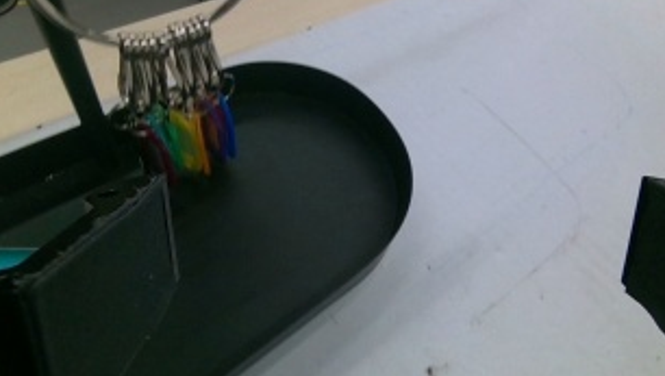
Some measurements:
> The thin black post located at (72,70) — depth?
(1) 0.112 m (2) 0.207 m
(2)
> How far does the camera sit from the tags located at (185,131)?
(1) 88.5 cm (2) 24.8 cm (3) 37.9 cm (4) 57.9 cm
(2)
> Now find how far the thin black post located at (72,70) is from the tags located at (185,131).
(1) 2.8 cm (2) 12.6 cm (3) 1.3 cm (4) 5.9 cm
(4)
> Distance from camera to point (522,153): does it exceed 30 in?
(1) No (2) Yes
(1)
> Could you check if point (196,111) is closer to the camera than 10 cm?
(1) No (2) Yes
(1)
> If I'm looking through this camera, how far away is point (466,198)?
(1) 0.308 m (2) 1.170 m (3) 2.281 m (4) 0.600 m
(1)
